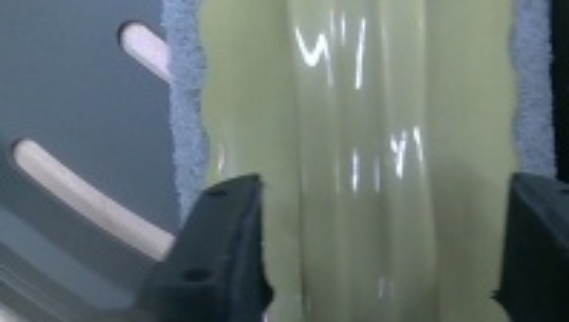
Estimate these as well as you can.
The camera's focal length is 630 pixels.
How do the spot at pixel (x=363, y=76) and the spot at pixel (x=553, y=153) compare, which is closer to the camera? The spot at pixel (x=363, y=76)
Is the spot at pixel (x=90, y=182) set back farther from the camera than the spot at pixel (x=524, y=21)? Yep
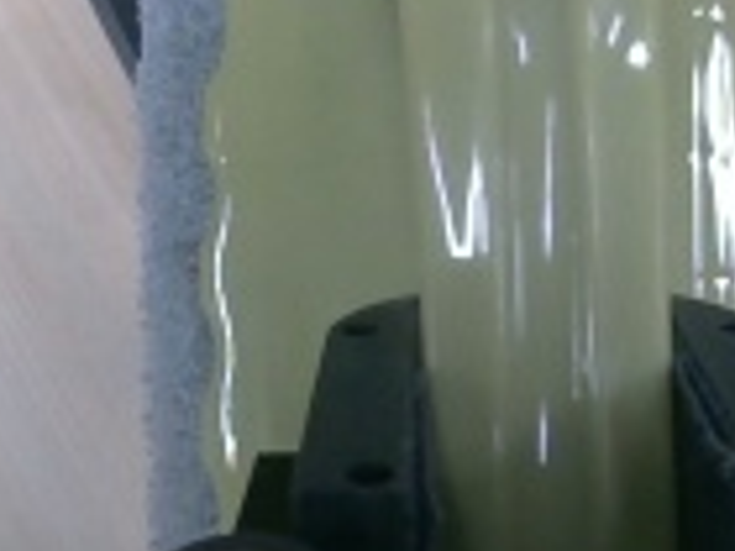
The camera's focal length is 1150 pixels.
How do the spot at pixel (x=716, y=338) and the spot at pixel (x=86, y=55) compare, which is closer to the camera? The spot at pixel (x=716, y=338)
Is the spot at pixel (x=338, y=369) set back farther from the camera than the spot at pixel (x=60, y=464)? Nope
